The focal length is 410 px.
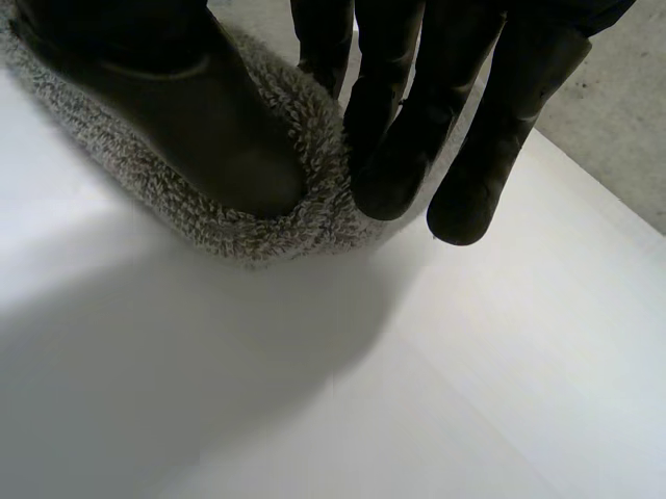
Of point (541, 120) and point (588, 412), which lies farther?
point (541, 120)

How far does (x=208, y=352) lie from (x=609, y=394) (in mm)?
239

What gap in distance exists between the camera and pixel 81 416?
0.120 m

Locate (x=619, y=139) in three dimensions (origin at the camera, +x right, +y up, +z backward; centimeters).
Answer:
(38.8, 14.2, -54.2)

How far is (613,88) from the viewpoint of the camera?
52.7 centimetres

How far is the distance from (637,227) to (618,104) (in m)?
0.162

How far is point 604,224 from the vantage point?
461 millimetres

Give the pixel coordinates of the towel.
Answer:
(272,234)

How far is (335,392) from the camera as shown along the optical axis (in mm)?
161

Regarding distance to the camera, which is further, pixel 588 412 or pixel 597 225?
pixel 597 225

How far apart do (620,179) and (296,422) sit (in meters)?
0.601

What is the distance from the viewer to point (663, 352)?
0.971 ft

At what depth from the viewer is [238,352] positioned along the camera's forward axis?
0.493ft

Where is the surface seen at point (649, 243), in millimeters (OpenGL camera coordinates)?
(389, 3, -493)

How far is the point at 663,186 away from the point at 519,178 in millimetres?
264

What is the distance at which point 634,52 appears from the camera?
50.4 centimetres

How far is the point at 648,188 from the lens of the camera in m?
0.542

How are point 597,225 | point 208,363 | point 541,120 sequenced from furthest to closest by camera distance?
point 541,120 → point 597,225 → point 208,363
